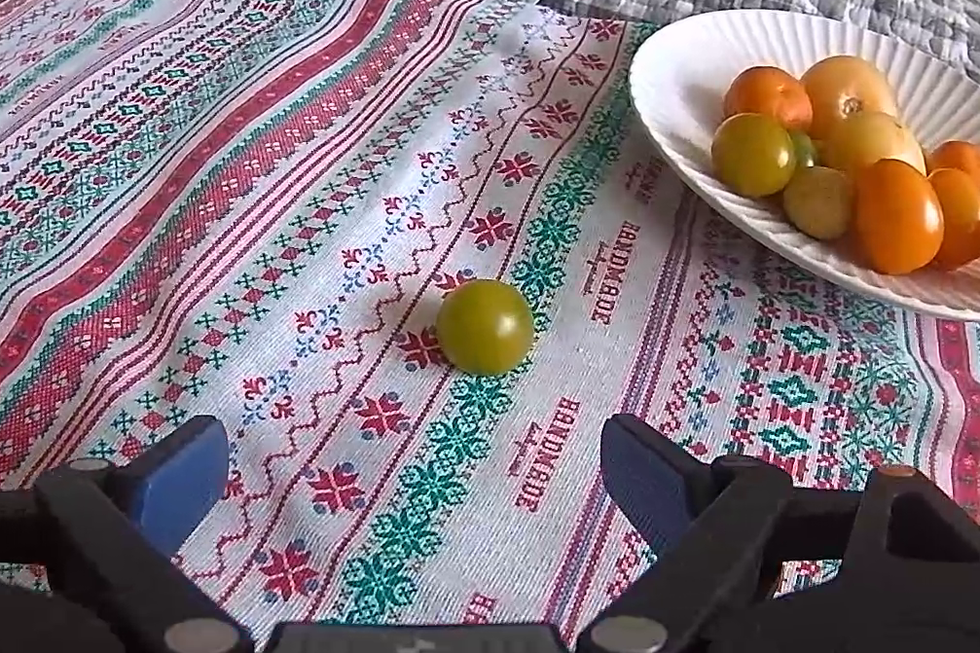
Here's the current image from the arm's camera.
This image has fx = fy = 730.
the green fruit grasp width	0.029m.
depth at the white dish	0.294m.
